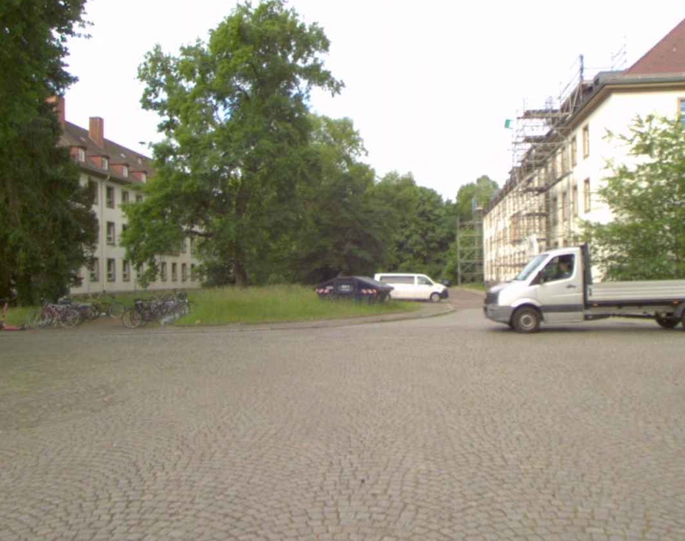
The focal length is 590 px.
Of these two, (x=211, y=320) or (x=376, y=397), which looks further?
(x=211, y=320)

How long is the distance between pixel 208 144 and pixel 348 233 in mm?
18963

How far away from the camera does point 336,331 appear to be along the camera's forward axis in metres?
18.3

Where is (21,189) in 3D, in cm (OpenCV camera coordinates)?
(-1425, -358, 2697)

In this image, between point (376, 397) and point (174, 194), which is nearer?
point (376, 397)

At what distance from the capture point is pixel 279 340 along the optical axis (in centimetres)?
1602

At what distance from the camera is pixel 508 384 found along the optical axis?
29.9 feet

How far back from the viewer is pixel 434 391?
8704mm

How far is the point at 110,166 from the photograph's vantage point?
194 feet

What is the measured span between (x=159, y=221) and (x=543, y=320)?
33.1 meters

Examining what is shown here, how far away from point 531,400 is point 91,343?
13.3m

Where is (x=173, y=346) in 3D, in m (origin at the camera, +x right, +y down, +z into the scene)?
(-4.42, 2.00, 15.68)

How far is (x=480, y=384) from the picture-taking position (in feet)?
30.5

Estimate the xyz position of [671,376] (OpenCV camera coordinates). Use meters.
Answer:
(5.45, 1.76, 9.54)

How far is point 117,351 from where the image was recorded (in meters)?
14.8

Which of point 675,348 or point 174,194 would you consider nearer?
point 675,348

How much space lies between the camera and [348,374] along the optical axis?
10263 millimetres

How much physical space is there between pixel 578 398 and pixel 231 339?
36.4ft

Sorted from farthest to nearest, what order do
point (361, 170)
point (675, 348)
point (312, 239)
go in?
point (361, 170) → point (312, 239) → point (675, 348)

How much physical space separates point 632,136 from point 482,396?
28.9m

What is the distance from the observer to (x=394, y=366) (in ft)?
37.0

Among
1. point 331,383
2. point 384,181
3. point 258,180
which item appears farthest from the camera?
point 384,181

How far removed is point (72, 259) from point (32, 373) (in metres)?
21.7
